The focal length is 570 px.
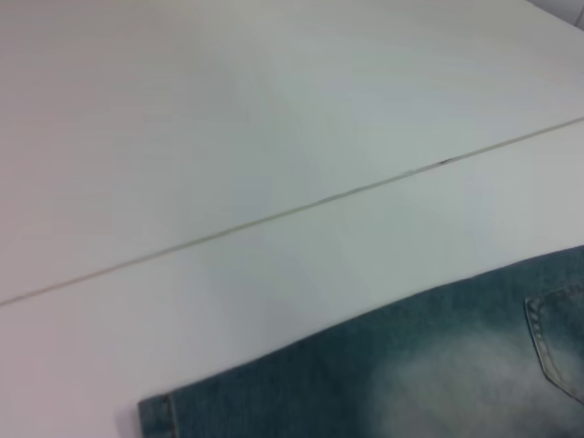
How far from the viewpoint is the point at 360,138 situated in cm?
56.3

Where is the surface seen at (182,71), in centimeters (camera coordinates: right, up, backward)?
(-11.5, 15.5, -60.5)

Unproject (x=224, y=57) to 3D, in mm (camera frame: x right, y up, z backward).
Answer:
(-76, 181, -644)

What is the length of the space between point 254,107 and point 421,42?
0.307 meters

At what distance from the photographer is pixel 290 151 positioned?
0.527 metres

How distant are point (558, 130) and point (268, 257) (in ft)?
1.312

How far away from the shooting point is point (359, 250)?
0.441m

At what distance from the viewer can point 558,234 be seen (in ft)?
1.627

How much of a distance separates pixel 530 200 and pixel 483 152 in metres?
0.075

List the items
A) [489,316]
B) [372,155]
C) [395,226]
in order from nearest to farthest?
[489,316], [395,226], [372,155]

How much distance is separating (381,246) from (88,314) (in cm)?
22.0

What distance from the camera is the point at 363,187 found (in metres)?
0.503

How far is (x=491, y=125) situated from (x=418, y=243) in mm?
234

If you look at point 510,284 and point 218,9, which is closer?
point 510,284

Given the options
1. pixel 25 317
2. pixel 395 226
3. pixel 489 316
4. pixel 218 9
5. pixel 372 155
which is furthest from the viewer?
pixel 218 9

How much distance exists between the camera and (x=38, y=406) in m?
0.306

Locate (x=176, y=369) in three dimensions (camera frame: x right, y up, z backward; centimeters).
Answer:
(-6.8, -8.9, -33.6)

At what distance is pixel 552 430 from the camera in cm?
34.6

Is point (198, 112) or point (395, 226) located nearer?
point (395, 226)

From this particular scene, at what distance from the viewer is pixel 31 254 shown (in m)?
0.386

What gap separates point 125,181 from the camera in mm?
458

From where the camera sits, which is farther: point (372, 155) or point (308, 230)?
point (372, 155)

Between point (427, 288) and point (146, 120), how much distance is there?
0.292m
